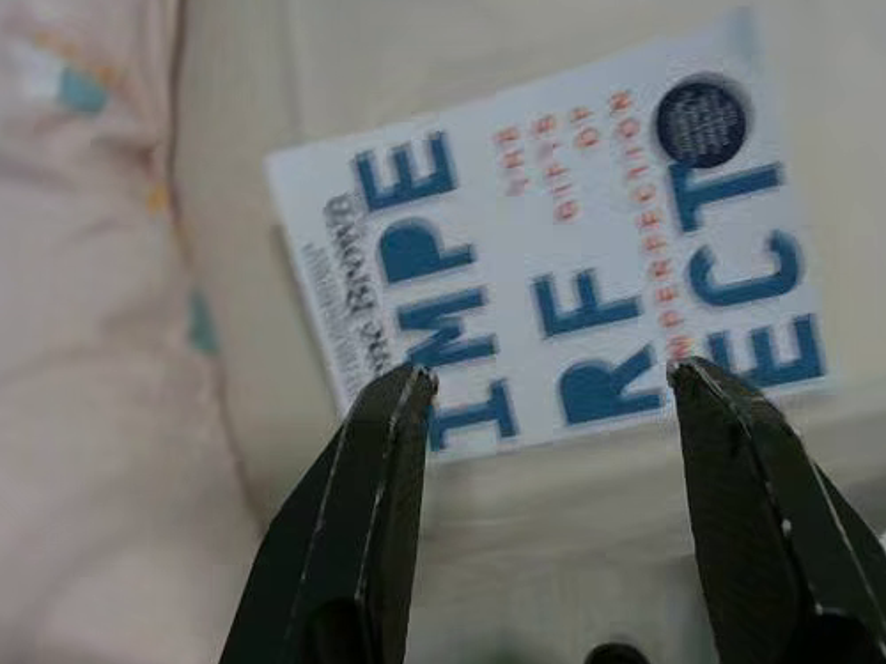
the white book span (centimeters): 20.4
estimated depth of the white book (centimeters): 29.4
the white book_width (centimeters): 14.6
